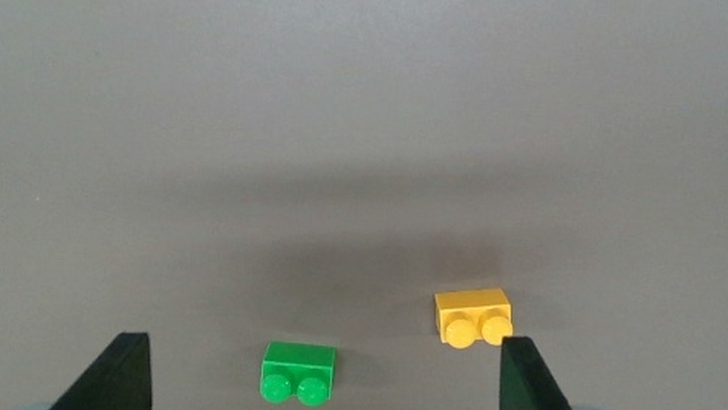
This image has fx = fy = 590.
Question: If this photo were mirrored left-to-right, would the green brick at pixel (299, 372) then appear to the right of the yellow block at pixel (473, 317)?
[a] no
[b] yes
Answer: b

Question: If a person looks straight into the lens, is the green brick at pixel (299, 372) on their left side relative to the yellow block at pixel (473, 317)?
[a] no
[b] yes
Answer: a

